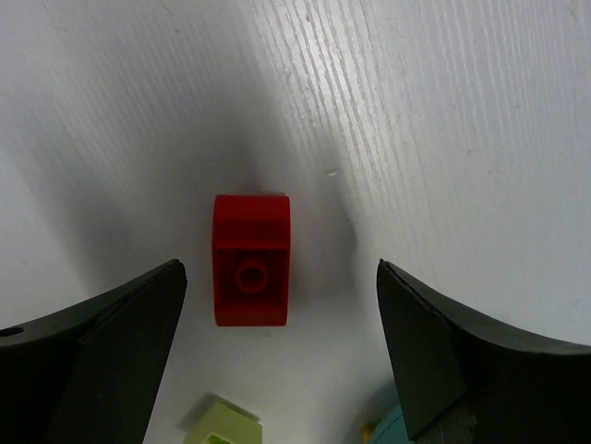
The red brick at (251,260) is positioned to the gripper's left.
